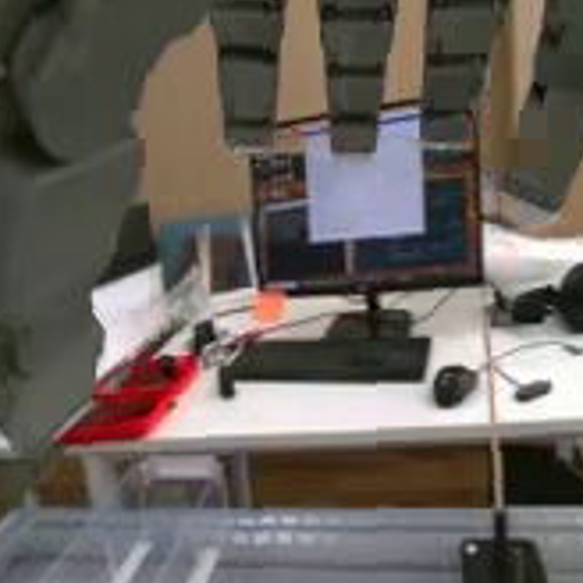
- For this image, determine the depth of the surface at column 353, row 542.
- Approximately 0.473m.
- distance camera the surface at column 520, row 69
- 2.295m, roughly.
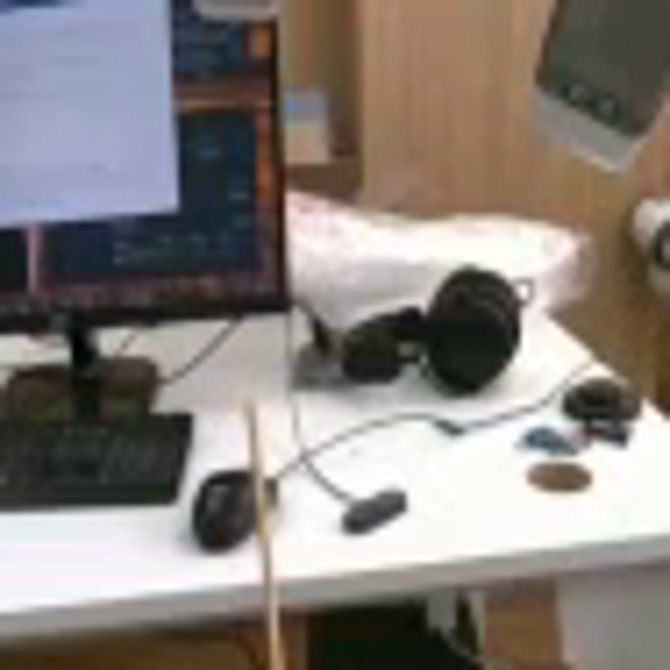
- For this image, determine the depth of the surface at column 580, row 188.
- Approximately 2.833m.
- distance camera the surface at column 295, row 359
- 1.251m, roughly.
